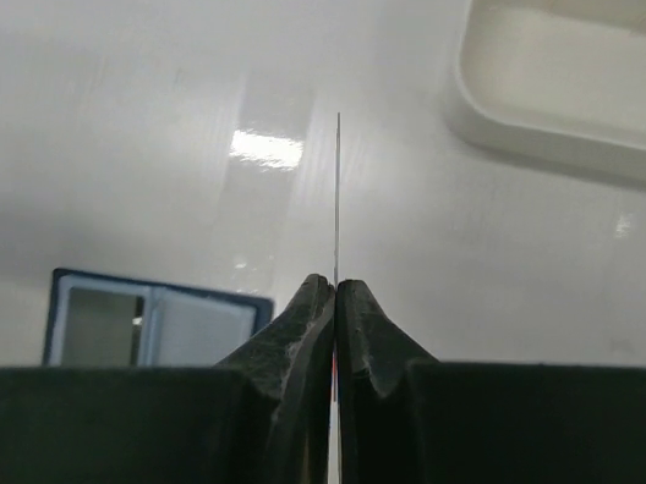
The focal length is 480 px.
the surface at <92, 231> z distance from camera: 0.343 m
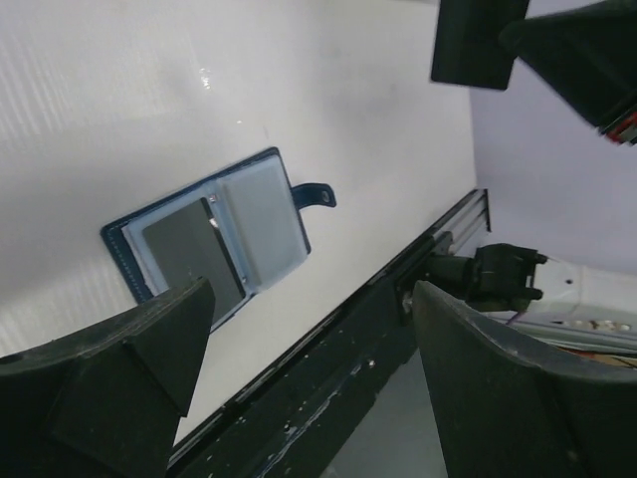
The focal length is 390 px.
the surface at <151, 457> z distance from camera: 0.098 m
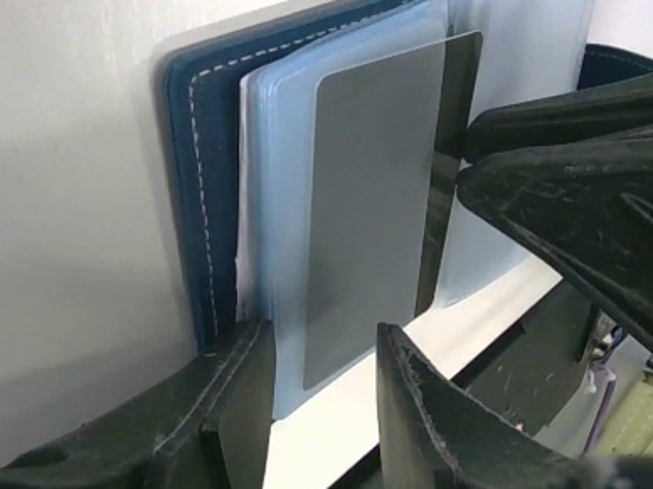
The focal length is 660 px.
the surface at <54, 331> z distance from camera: 0.113 m
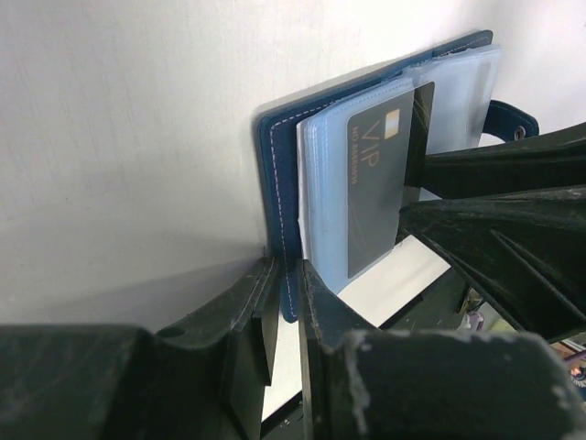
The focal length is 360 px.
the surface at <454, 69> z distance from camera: 0.163 m
